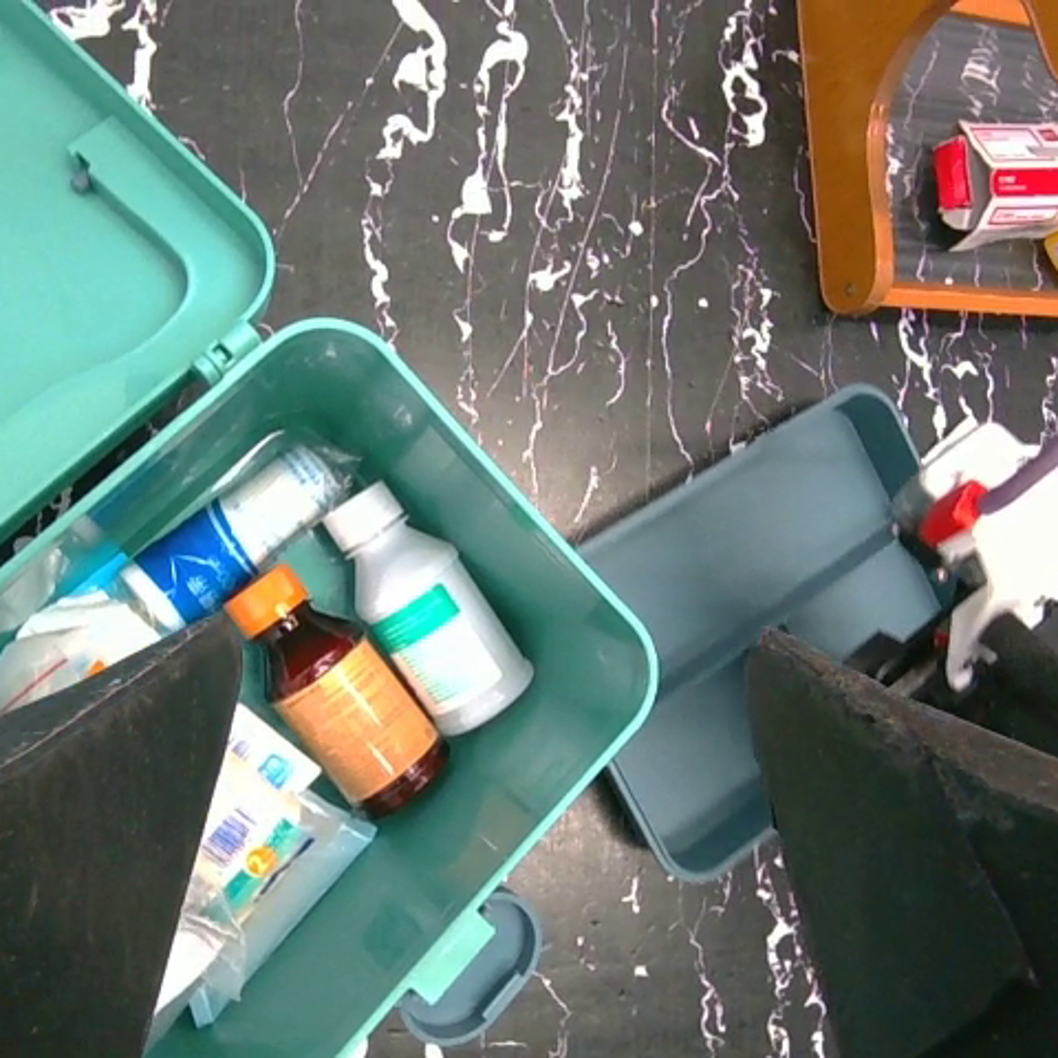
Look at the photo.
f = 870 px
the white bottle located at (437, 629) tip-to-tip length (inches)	3.9
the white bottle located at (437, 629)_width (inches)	1.6
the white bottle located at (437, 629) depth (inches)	12.8
